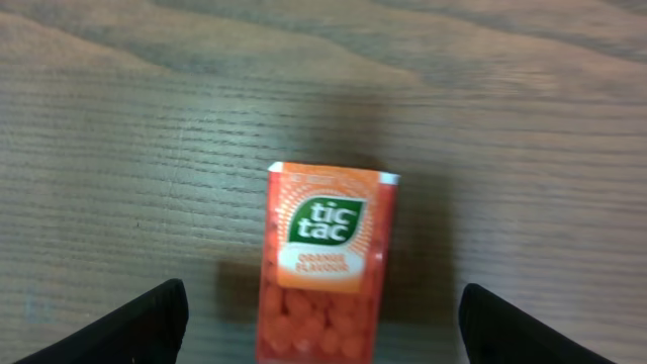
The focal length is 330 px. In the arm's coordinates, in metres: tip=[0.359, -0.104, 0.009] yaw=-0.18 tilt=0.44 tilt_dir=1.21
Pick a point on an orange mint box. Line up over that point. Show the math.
Orange mint box: at (331, 202)
Where the gripper would land: (317, 304)
Offset right in the picture ≈ 0.004 m
Offset up in the picture ≈ 0.030 m
Picture right, in the arm's axes = (cos(yaw), sin(yaw)) = (cos(-0.18), sin(-0.18)) = (0.984, -0.179)
Picture up, in the arm's axes = (-sin(yaw), cos(yaw)) = (0.179, 0.984)
Move = offset right × picture right + offset up × picture up = 0.004 × (0.984, -0.179) + 0.030 × (0.179, 0.984) = (0.009, 0.029) m
New position = tip + move = (0.359, -0.104) + (0.009, 0.029) = (0.368, -0.075) m
Length of the move = √(0.009² + 0.029²) = 0.030 m
Lined up before the move (within 0.02 m)? 0.030 ≥ 0.02, so no
